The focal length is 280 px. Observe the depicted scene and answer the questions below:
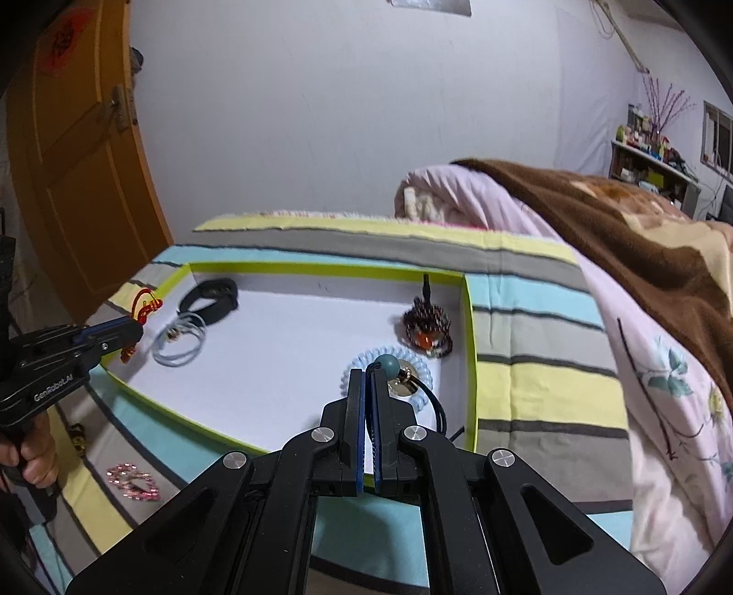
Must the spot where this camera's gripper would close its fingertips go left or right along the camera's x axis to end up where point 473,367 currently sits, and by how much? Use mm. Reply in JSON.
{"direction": "right", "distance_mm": 57}

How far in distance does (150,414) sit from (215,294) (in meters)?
0.134

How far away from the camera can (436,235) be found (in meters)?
0.313

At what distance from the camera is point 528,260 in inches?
10.29

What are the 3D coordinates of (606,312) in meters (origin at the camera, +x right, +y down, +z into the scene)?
(0.296, 0.007, 0.250)

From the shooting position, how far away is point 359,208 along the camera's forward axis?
1282 millimetres

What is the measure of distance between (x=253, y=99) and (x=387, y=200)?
0.787 m

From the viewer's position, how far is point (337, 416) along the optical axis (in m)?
0.087

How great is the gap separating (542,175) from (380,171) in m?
0.840

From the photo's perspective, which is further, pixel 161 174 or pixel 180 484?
pixel 161 174

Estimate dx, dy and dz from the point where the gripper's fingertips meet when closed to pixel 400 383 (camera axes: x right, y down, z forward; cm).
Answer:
(2.0, 0.9, 3.4)

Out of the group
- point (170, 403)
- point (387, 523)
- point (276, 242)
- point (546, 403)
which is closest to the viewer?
point (387, 523)

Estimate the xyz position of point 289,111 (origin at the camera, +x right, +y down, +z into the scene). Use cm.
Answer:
(-31.1, -80.7, 93.1)

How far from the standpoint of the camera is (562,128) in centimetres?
110.4

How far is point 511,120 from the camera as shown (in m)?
1.068

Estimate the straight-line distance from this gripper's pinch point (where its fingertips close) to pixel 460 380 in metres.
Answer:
0.063

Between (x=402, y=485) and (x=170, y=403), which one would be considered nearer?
(x=402, y=485)

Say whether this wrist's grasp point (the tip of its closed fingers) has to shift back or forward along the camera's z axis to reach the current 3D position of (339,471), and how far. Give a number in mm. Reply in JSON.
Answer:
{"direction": "back", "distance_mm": 64}

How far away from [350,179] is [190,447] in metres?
1.239

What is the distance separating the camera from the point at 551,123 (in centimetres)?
108.2

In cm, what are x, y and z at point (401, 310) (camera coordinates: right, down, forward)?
(2.9, 0.3, 22.3)

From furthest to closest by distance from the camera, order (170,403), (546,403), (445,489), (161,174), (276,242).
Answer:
(161,174), (276,242), (170,403), (546,403), (445,489)

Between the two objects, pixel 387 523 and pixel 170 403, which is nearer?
pixel 387 523

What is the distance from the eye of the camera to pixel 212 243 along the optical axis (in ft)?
1.194

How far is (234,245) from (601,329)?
42.9cm

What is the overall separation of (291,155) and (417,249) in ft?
3.398

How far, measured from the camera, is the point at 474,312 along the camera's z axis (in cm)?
21.7
